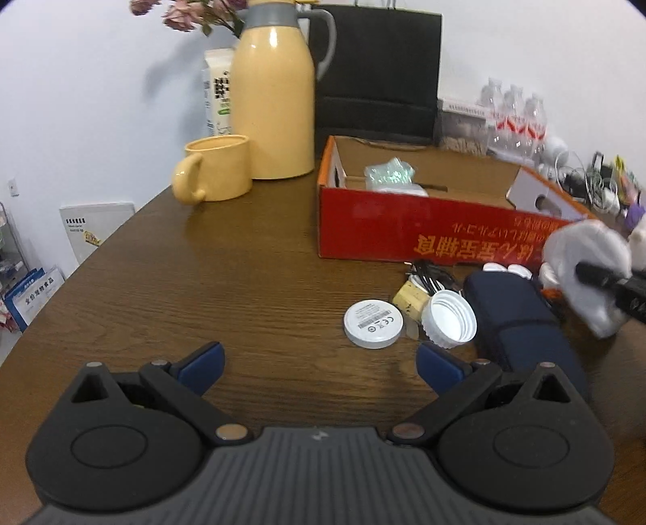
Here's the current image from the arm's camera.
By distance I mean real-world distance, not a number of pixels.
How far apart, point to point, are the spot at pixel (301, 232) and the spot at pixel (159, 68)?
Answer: 0.661m.
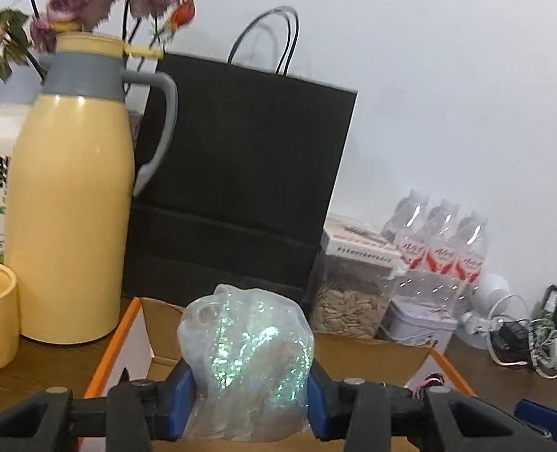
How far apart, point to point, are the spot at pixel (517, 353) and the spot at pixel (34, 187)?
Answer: 0.787m.
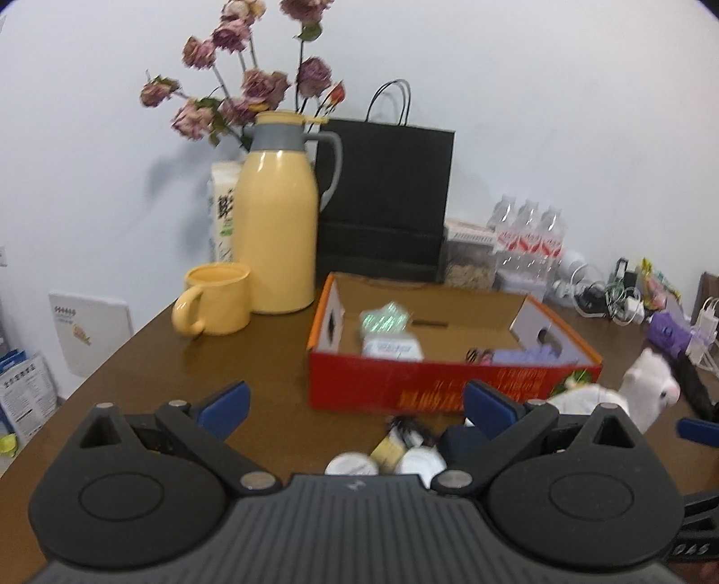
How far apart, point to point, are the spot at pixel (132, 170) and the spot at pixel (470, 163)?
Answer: 0.833m.
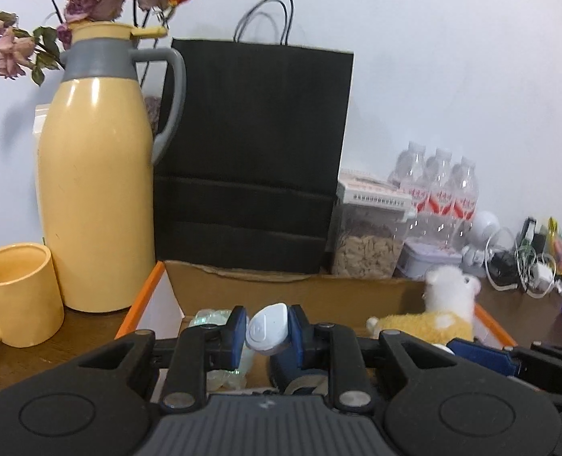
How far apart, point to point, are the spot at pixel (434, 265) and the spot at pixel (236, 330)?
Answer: 0.423m.
